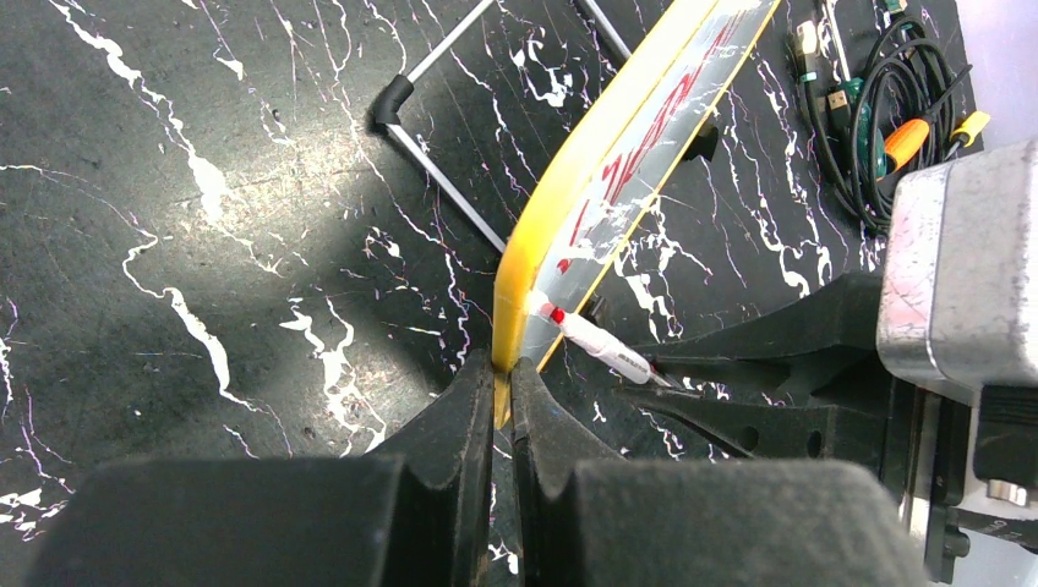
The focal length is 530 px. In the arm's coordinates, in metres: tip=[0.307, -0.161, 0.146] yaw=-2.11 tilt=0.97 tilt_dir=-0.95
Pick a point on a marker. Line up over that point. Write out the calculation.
Marker: at (593, 339)
Going straight down, the gripper lands at: (372, 331)
Error right in the picture ≈ 0.042 m
Error up in the picture ≈ 0.003 m
Picture right, in the arm's axes = (cos(yaw), sin(yaw)) = (cos(-2.11), sin(-2.11)) = (-0.513, -0.858)
Picture up, in the arm's axes = (-sin(yaw), cos(yaw)) = (0.858, -0.513)
Move = error right × picture right + error up × picture up = 0.042 × (-0.513, -0.858) + 0.003 × (0.858, -0.513) = (-0.019, -0.038) m
Goal = tip + move = (0.307, -0.161) + (-0.019, -0.038) = (0.288, -0.199) m
Length of the move = √((-0.019)² + (-0.038)²) = 0.042 m
Lined up before moving (within 0.02 m)? 0.042 ≥ 0.02, so no
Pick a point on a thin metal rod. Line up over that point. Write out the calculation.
Thin metal rod: at (398, 131)
Going straight down, the gripper lands at: (372, 331)
Error right in the picture ≈ 0.011 m
Error up in the picture ≈ 0.099 m
Picture right, in the arm's axes = (cos(yaw), sin(yaw)) = (cos(-2.11), sin(-2.11)) = (-0.513, -0.858)
Picture up, in the arm's axes = (-sin(yaw), cos(yaw)) = (0.858, -0.513)
Move = error right × picture right + error up × picture up = 0.011 × (-0.513, -0.858) + 0.099 × (0.858, -0.513) = (0.079, -0.060) m
Goal = tip + move = (0.307, -0.161) + (0.079, -0.060) = (0.386, -0.221) m
Length of the move = √(0.079² + (-0.060)²) = 0.099 m
Lined up before moving (within 0.02 m)? 0.099 ≥ 0.02, so no
